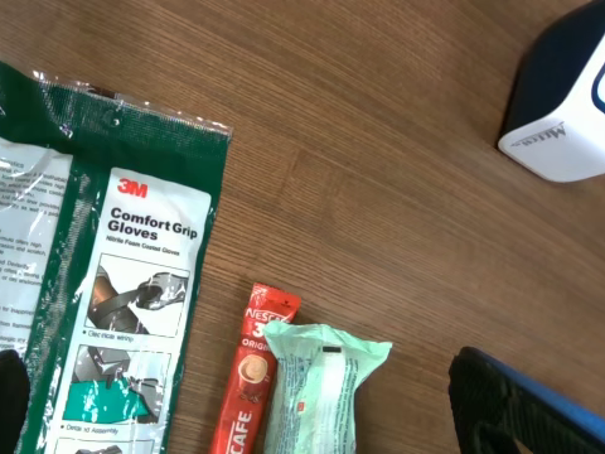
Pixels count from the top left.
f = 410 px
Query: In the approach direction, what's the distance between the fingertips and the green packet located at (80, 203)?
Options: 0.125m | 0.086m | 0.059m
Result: 0.125m
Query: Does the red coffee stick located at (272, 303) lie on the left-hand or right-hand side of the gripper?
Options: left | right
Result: right
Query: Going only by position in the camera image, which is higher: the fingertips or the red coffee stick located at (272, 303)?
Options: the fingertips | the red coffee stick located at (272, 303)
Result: the red coffee stick located at (272, 303)
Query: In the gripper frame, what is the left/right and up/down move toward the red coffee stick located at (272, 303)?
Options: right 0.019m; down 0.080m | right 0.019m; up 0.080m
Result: right 0.019m; down 0.080m
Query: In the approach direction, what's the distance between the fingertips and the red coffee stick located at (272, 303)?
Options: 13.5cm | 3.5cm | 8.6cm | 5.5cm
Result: 13.5cm
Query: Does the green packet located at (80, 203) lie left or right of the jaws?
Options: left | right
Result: left
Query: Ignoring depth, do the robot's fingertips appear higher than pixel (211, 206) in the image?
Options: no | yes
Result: no
